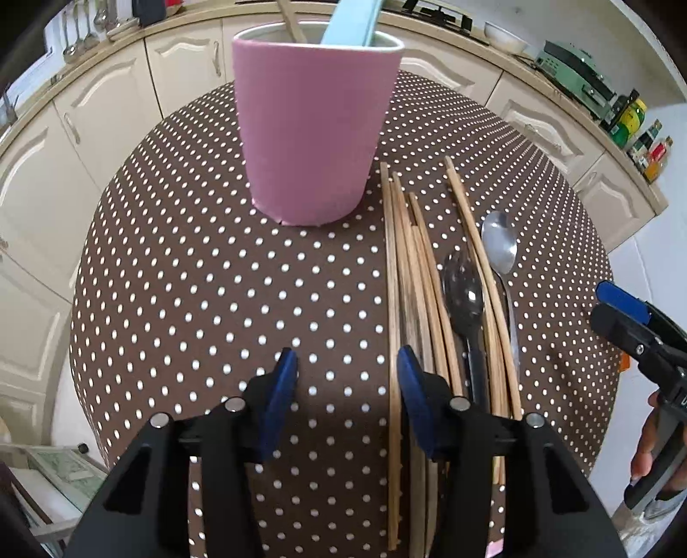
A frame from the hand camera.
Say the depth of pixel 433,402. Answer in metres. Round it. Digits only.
0.08

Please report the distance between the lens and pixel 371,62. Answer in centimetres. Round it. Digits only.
7

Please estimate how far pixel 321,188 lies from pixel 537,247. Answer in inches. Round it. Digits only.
7

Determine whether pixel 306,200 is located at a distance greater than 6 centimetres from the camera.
Yes.

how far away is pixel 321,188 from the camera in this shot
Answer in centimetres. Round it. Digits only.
13

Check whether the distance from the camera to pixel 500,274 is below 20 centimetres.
Yes.

